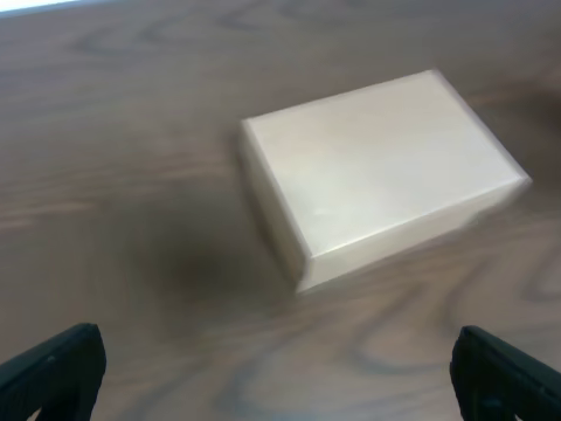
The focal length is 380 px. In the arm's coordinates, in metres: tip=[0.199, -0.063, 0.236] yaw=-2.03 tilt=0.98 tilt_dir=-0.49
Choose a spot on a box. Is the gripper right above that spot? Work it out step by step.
Box: at (378, 163)
Spot straight below the gripper: (257, 402)
Offset right in the picture ~ 0.090 m
Offset up in the picture ~ 0.167 m
Picture right, in the arm's axes = (cos(yaw), sin(yaw)) = (cos(-2.03), sin(-2.03)) = (-0.443, -0.896)
Picture up, in the arm's axes = (-sin(yaw), cos(yaw)) = (0.896, -0.443)
Move = offset right * picture right + offset up * picture up = 0.090 * (-0.443, -0.896) + 0.167 * (0.896, -0.443) = (0.110, -0.155) m
New position = tip + move = (0.199, -0.063) + (0.110, -0.155) = (0.309, -0.218) m
Distance to move = sqrt(0.110**2 + (-0.155)**2) = 0.190 m
Lined up (within 0.02 m)? 0.190 >= 0.02, so no
